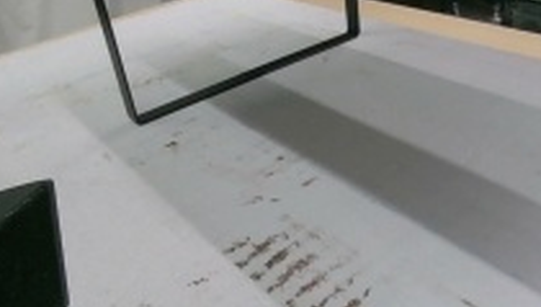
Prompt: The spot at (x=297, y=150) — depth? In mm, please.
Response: 333 mm.

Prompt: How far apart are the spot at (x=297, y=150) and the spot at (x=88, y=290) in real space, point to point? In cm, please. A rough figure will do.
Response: 14 cm.

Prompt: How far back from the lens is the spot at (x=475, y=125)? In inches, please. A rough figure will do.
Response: 13 in.

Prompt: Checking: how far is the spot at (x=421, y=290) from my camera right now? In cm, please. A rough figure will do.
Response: 23 cm.

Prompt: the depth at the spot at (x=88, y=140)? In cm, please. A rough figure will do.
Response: 38 cm.

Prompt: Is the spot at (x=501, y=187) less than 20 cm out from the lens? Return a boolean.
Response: False

